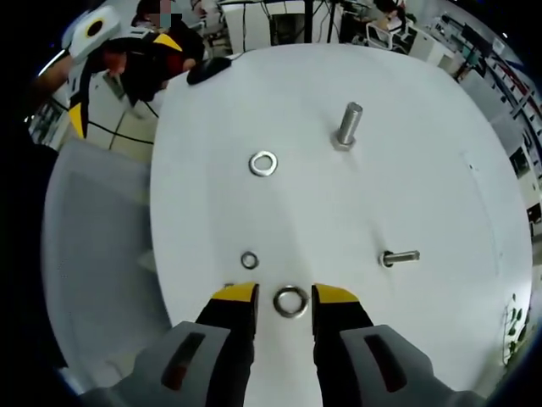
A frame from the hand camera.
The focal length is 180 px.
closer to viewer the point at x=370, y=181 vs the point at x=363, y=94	The point at x=370, y=181.
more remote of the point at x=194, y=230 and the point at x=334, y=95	The point at x=334, y=95.
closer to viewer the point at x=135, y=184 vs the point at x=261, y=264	The point at x=261, y=264.
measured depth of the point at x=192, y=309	6.5 inches.
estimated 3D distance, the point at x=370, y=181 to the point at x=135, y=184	13.5 inches.
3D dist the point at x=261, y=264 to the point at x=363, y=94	13.0 inches.
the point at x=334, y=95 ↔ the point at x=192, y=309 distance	14.8 inches.
